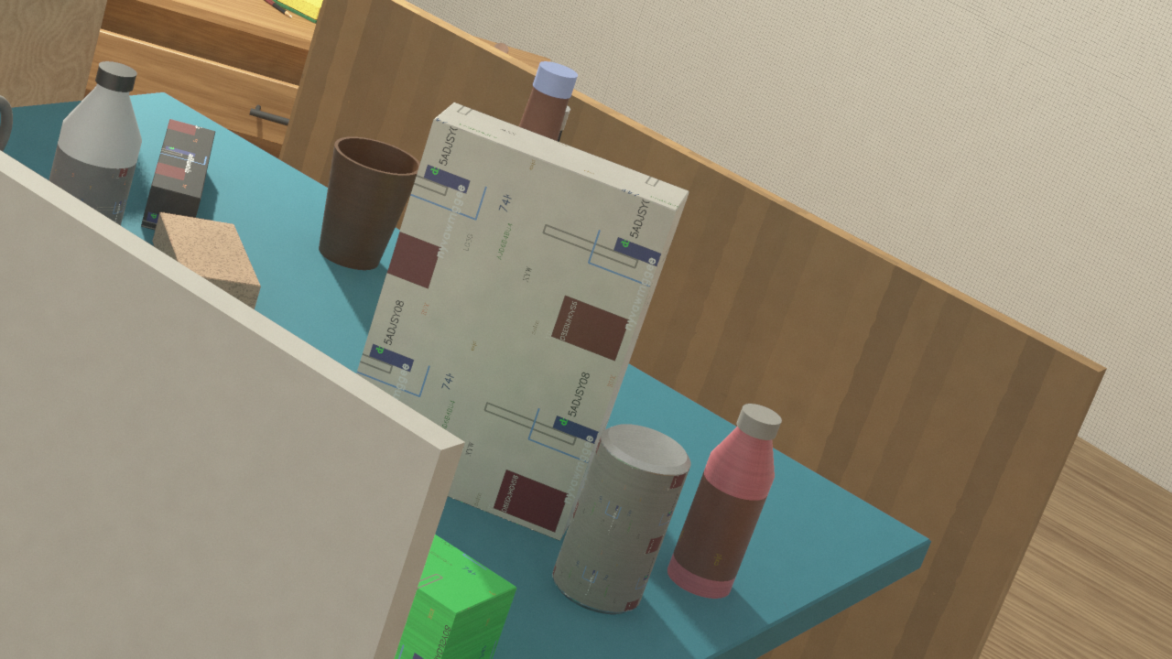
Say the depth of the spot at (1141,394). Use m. 4.76
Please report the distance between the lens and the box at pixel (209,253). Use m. 1.91
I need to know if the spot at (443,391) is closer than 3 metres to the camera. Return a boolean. true
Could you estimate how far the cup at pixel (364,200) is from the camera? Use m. 2.01
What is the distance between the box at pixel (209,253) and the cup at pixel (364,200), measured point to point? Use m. 0.17
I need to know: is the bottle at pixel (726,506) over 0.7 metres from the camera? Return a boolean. true
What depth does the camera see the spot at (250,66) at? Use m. 3.81
